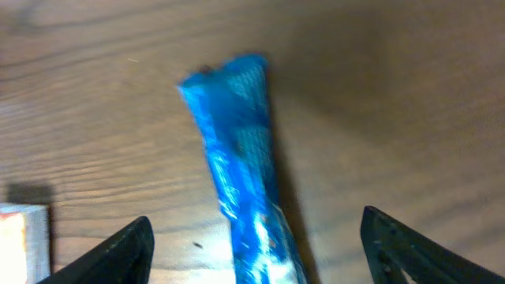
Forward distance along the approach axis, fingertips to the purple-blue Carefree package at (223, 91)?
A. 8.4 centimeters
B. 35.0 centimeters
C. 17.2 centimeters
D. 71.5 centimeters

A.

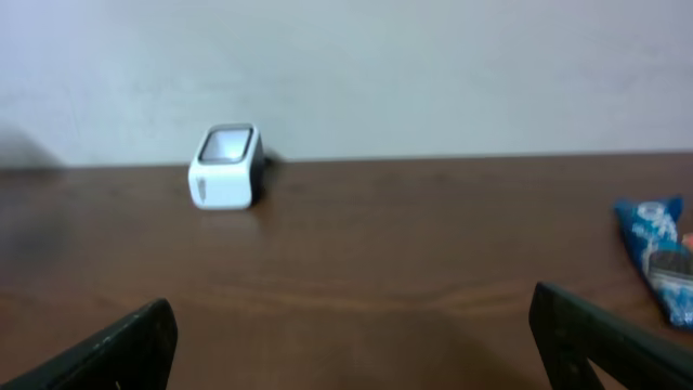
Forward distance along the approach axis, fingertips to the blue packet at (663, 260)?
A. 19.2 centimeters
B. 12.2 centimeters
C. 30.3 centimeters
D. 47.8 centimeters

A.

